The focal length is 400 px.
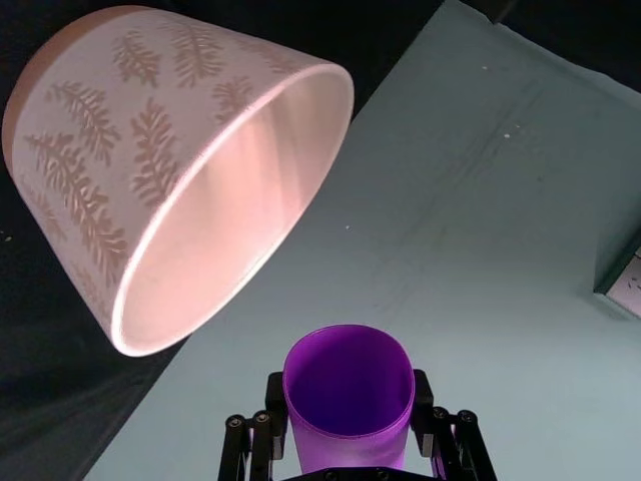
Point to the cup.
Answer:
(348, 398)

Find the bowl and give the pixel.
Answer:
(189, 189)

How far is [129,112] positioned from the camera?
100mm

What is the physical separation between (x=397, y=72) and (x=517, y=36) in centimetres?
23.3

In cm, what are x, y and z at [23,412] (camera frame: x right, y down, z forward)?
(-20.0, 11.6, 26.4)

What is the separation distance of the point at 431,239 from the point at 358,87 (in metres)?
0.403

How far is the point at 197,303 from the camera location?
19.0 cm

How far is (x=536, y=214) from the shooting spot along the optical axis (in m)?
0.715

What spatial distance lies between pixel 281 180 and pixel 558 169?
689mm

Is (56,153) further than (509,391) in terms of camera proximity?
No

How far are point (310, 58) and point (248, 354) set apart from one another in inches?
27.99

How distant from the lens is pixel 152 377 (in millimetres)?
451

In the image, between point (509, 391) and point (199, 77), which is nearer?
point (199, 77)

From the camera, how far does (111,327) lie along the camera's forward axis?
0.353 feet

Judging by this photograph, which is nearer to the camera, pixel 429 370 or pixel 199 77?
pixel 199 77

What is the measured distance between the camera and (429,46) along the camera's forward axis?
2.488 ft

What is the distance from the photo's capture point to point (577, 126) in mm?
718

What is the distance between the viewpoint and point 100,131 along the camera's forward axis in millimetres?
101

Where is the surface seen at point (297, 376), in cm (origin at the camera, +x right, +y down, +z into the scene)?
(-0.9, 5.5, 16.1)
